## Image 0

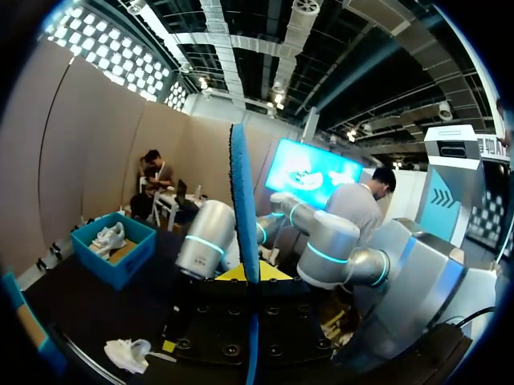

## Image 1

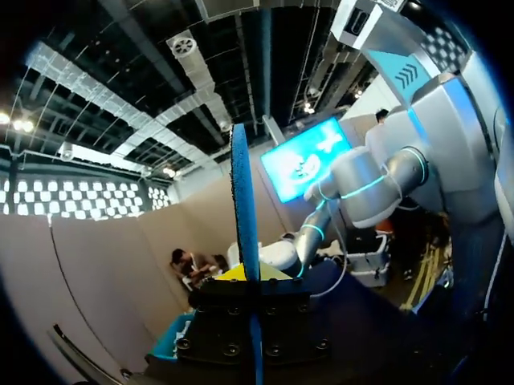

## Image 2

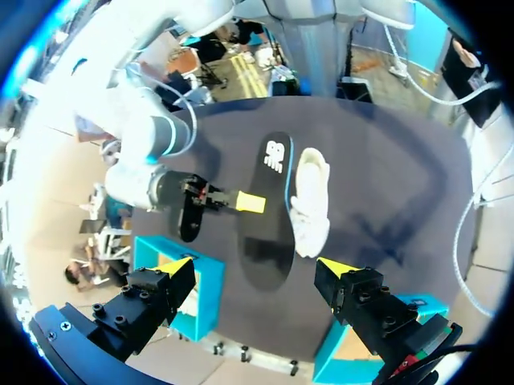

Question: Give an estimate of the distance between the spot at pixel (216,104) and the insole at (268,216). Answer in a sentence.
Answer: The estimated distance from the insole at (268,216) to the spot at pixel (216,104) is 64 cm.

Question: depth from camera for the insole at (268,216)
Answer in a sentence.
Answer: The distance from the camera to the insole at (268,216) comes out to 25 cm.

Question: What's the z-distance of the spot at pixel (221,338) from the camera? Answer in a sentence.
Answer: The range from the camera to the spot at pixel (221,338) is 52 cm.

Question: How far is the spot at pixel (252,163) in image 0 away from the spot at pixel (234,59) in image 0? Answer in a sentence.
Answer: From the spot at pixel (252,163) in image 0 to the spot at pixel (234,59) in image 0 it is 366 cm.

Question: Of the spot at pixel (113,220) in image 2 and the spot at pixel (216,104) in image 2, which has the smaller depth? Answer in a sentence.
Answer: The nearer to the camera, of the spot at pixel (113,220) in image 2 and the spot at pixel (216,104) in image 2, is the spot at pixel (216,104) in image 2.

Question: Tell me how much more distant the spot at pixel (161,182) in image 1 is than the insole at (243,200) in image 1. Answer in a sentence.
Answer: The depth of the spot at pixel (161,182) in image 1 exceeds that of the insole at (243,200) in image 1 by 694 cm.

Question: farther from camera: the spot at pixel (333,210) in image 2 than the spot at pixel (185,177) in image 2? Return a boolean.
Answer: true

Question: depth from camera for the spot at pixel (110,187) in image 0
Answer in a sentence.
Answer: Along the camera's viewing axis, the spot at pixel (110,187) in image 0 is 172 cm out.

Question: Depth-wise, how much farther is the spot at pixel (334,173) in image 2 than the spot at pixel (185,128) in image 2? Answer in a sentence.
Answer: The depth of the spot at pixel (334,173) in image 2 minus the depth of the spot at pixel (185,128) in image 2 comes out to 8 cm.

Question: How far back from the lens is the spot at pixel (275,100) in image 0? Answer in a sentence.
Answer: The spot at pixel (275,100) in image 0 sits 586 cm from the camera.

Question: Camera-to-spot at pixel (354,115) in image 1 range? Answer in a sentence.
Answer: The spot at pixel (354,115) in image 1 has a depth from the camera of 268 cm.

